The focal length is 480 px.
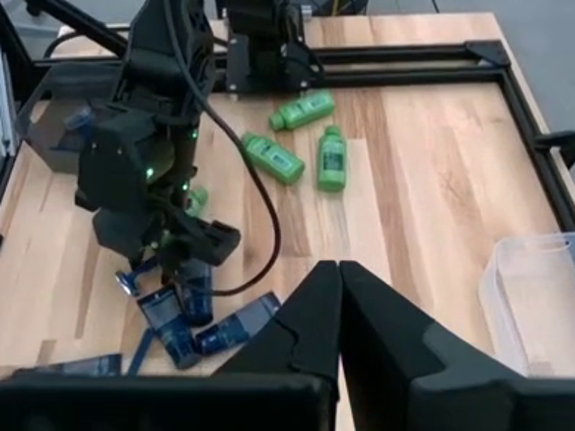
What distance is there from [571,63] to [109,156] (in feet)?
7.678

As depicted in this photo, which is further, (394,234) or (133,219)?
(394,234)

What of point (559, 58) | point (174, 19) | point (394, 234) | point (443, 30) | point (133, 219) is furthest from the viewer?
point (559, 58)

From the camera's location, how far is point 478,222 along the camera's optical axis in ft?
2.013

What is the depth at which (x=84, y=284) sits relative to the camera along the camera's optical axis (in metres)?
0.569

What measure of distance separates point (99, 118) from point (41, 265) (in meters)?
0.273

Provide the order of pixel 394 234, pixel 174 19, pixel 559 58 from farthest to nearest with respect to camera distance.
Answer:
pixel 559 58 > pixel 394 234 > pixel 174 19

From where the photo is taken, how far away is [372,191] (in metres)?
0.640

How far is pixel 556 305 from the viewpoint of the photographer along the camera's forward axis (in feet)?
1.816

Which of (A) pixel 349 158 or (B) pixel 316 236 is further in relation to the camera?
(A) pixel 349 158

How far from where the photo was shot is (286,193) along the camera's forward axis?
639mm

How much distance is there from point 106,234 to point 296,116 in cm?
33.8

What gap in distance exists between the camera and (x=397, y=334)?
0.070 metres

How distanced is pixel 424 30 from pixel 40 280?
2.326 ft

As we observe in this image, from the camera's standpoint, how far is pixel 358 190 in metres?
0.641

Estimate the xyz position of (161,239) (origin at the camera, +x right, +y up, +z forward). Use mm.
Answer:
(-127, -23, 484)

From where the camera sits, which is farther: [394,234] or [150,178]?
[394,234]

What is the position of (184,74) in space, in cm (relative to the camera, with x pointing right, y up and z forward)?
(-8.6, 11.9, 39.8)

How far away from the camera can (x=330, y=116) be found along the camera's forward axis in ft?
2.335

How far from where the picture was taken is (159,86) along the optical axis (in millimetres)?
417

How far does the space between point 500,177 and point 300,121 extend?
28.9 cm

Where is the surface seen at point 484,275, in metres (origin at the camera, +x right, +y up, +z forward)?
(0.233, -0.071, 0.565)

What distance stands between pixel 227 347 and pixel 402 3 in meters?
2.305
